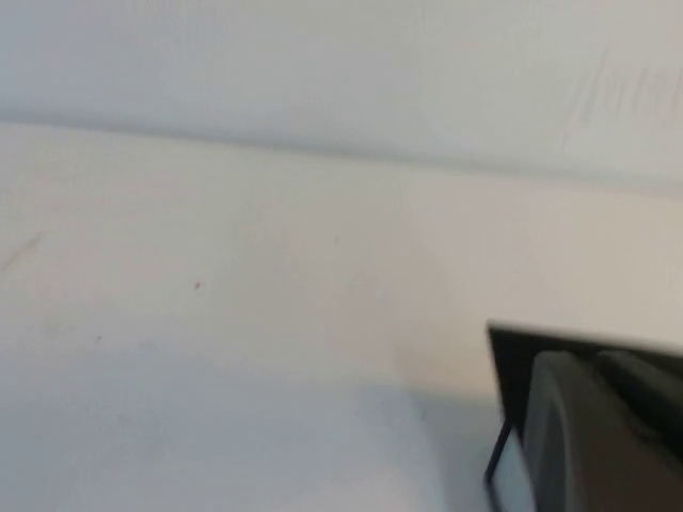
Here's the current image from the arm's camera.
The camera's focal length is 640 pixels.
[request] Estimate the distance between the camera and the spot at pixel x=528, y=45. [centimetres] Return JSON.
[reply] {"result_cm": 52.5}
[request] how far away is the spot at pixel x=669, y=30 from the camera in this shot
[centimetres] Return JSON.
[reply] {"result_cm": 51.0}
[request] how far apart the spot at pixel x=669, y=30 and the spot at pixel x=83, y=131
[centimetres] Return JSON.
[reply] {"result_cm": 51.0}
[request] How much is the distance from the spot at pixel x=614, y=76 to the spot at pixel x=528, y=45, in centimetres? Return JSON.
[reply] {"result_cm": 7.8}
[request] How far into the scene is the spot at pixel x=83, y=131, counting from the camera, in centimetres? Return JSON.
[reply] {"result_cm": 60.5}
[request] What's the camera depth reading for the spot at pixel x=308, y=160, in centimetres? Return JSON.
[reply] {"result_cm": 60.7}
[request] Which is nearer to the camera, would you say: the spot at pixel x=488, y=433 or the spot at pixel x=589, y=384? Return JSON.
[reply] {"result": "spot at pixel x=589, y=384"}
